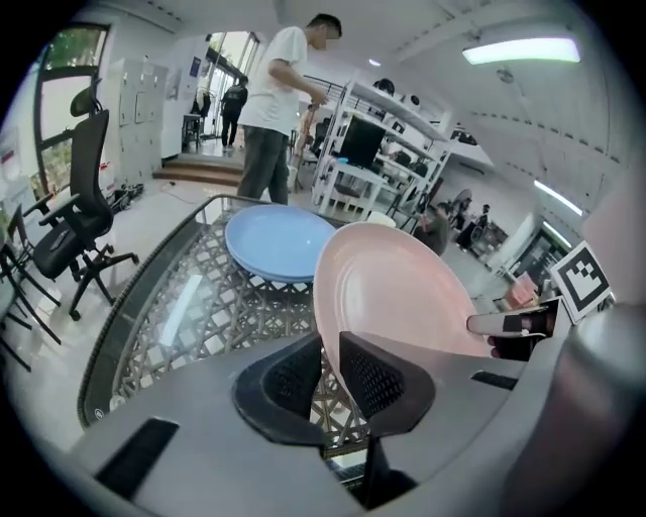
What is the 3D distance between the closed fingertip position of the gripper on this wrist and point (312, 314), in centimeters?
15.5

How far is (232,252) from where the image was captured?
23.2 centimetres

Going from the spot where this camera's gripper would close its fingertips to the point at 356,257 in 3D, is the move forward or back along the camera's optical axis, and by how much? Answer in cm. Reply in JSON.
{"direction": "forward", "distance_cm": 5.1}

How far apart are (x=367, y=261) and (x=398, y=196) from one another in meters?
2.411

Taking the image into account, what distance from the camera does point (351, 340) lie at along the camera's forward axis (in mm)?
86

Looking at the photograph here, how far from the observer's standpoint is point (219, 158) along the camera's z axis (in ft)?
7.008

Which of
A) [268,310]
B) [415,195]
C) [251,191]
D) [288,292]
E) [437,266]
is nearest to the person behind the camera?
[437,266]

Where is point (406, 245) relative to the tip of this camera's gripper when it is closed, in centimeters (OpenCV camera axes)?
(9.3, -6.8, 7.4)

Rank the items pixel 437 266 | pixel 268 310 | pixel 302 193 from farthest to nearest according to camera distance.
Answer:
1. pixel 302 193
2. pixel 268 310
3. pixel 437 266

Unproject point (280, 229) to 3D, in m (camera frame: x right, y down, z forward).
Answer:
(-0.118, -0.068, 0.363)

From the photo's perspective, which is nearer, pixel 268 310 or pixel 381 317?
pixel 381 317

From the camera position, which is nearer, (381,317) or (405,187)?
(381,317)

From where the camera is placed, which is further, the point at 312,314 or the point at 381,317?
the point at 312,314

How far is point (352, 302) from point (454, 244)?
4922 mm

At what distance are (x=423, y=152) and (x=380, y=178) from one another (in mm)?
1359

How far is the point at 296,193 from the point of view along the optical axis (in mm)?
2378

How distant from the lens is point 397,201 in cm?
215.3

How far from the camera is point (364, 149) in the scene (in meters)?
1.326

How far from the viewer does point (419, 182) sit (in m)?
2.543

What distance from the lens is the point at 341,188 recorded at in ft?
6.341

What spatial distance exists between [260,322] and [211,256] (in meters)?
0.171

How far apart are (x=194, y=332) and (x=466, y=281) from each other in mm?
3348

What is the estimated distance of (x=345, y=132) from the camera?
1244 mm

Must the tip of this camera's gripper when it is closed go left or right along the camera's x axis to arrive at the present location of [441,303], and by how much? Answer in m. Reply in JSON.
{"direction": "right", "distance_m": 0.134}

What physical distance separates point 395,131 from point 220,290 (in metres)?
2.617

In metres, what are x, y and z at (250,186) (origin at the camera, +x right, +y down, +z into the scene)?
(-0.513, -0.473, 0.901)

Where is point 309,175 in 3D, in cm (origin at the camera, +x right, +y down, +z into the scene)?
(-34.1, -151.4, 260.5)
